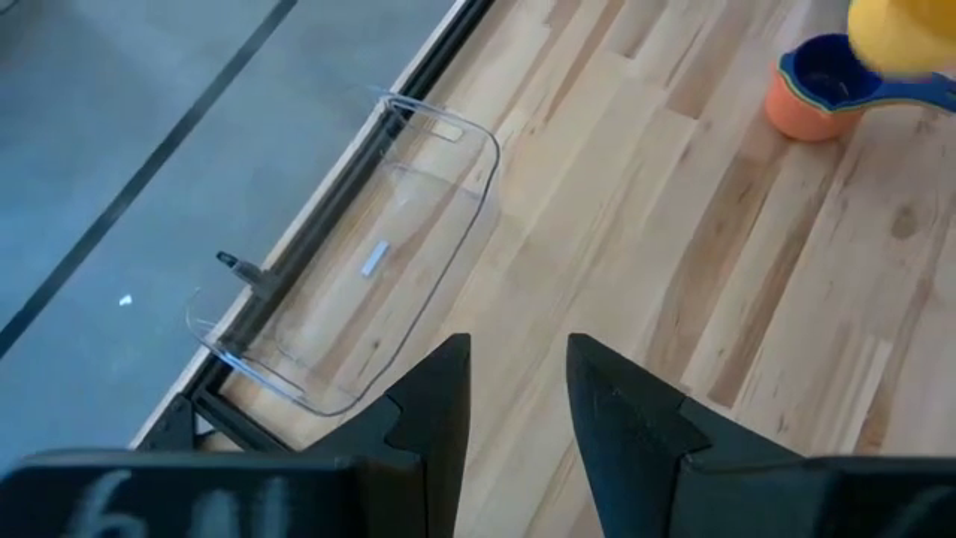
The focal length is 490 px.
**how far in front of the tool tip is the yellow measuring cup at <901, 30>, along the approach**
around 0.20 metres

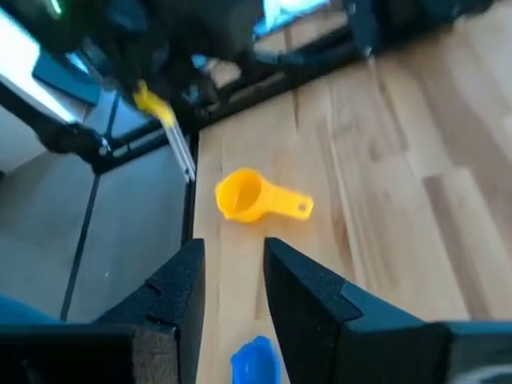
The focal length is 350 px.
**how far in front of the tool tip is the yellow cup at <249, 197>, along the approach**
around 0.36 metres

